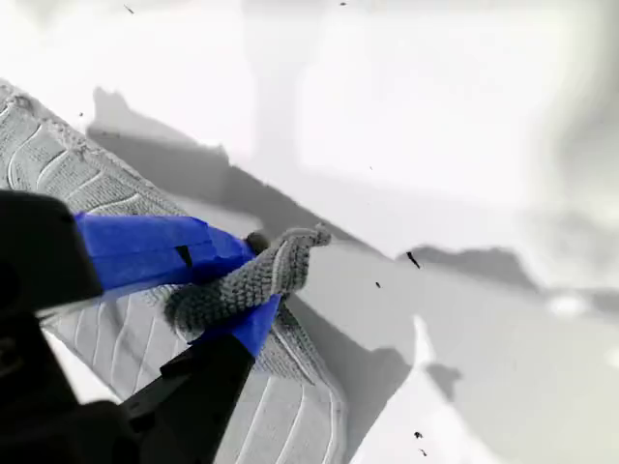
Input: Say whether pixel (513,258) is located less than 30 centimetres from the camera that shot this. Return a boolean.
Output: true
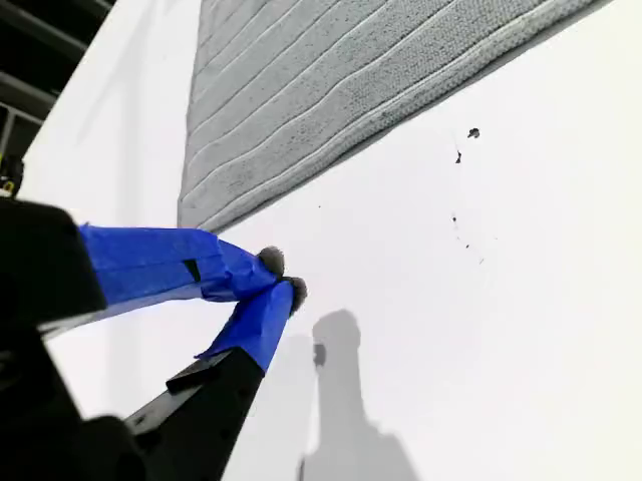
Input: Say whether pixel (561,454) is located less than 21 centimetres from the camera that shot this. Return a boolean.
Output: true
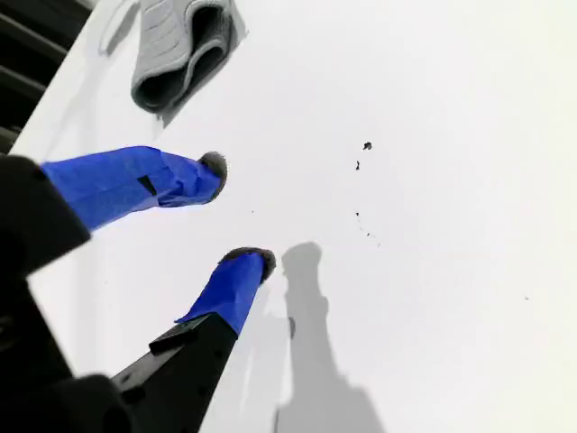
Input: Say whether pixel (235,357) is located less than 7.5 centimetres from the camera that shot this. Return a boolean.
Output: false
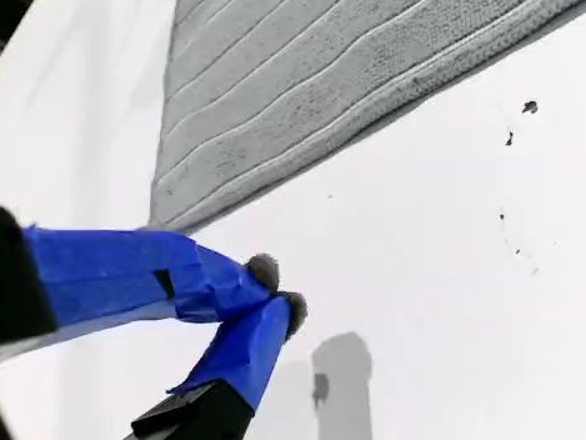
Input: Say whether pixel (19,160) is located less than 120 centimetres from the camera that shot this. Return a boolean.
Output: true
